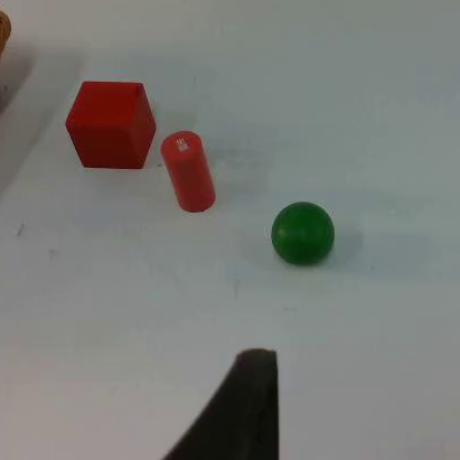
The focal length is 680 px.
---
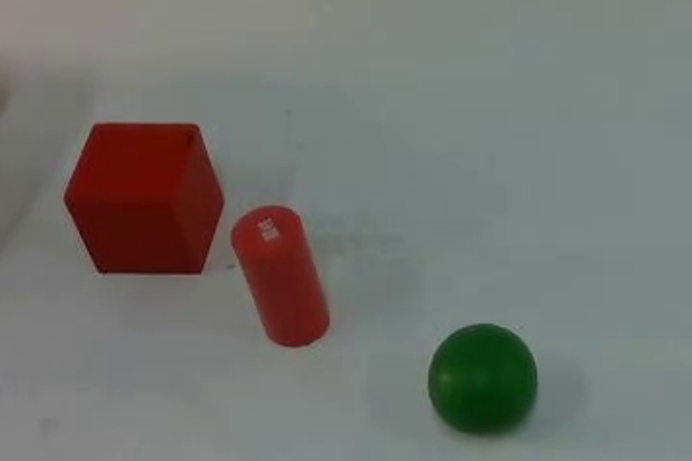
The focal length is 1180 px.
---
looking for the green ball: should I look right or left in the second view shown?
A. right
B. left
A
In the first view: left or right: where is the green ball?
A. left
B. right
B
